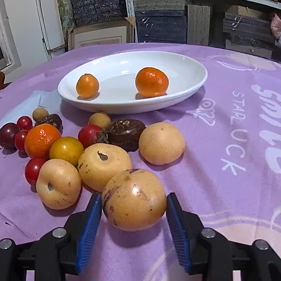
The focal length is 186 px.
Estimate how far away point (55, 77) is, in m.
0.431
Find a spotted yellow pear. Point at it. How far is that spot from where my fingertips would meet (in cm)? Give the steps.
Where the fingertips would meet: at (134, 203), depth ≈ 12.9 cm
Spotted yellow pear: at (132, 207), depth ≈ 10.7 cm
Forward = object depth - fingertip depth = 10.7 - 12.9 = -2.2 cm
Right of the fingertips ≈ -0.1 cm
Down from the fingertips ≈ -0.4 cm
Distance = √(forward² + right² + down²) = √((-2.2)² + (-0.1)² + (-0.4)²) = 2.2 cm
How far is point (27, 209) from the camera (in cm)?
15.9
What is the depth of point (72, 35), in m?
1.357
